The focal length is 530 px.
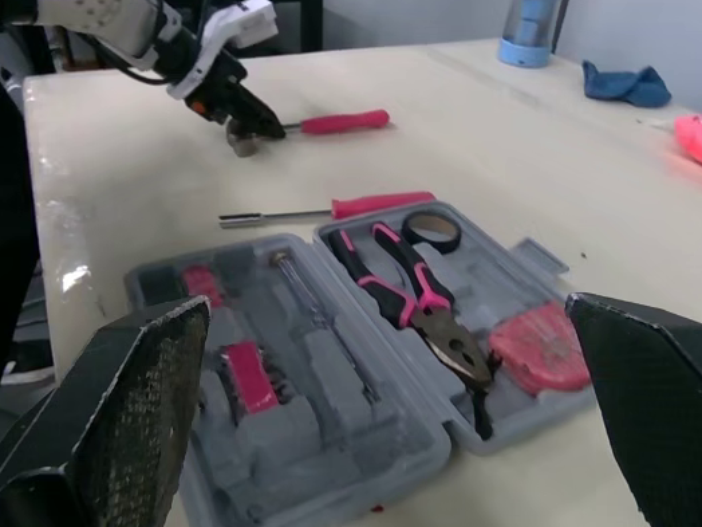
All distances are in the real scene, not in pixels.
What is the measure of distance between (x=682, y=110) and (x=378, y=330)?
657mm

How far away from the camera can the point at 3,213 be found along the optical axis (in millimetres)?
794

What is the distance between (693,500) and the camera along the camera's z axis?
6.7 centimetres

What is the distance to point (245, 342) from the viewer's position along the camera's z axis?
28.8cm

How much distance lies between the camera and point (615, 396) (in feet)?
0.283

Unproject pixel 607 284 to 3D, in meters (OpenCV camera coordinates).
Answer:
(0.198, 0.016, 0.413)

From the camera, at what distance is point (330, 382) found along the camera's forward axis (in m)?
0.275

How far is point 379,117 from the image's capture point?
1.997 ft

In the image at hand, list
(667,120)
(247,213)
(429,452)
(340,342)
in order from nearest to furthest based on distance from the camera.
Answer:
(429,452), (340,342), (247,213), (667,120)

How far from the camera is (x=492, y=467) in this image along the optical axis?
0.256 metres

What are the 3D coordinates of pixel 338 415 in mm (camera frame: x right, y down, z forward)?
(-7, 75, 263)

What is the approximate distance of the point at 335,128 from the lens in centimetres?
58.2

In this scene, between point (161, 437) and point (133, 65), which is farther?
point (133, 65)

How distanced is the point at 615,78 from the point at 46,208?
717 millimetres

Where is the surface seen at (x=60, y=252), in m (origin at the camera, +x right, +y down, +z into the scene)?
(-0.212, -0.008, 0.382)

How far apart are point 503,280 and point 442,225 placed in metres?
0.065

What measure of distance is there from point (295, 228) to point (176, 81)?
17.9 cm

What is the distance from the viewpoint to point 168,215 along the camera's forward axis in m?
0.427

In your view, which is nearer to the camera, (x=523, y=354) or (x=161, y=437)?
(x=161, y=437)

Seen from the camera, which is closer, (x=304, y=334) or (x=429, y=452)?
(x=429, y=452)

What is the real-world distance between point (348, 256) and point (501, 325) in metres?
0.107

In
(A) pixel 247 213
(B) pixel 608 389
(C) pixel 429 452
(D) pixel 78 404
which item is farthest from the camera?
(A) pixel 247 213

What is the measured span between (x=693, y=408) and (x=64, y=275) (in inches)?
15.01
